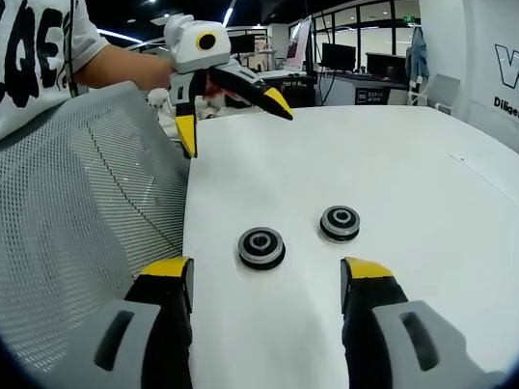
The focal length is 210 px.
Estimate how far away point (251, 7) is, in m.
3.123
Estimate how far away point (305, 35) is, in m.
0.682
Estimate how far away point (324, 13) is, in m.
3.103
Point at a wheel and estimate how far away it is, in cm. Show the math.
Pixel: (261, 247)
Edge pixels: (237, 248), (285, 248)
Size in pixels = 285 − 237 = 48 px
Physical size ≈ 4.4 cm
Distance = focal length × physical size / size in pixels = 210 × 4.4 / 48 = 19.3 cm
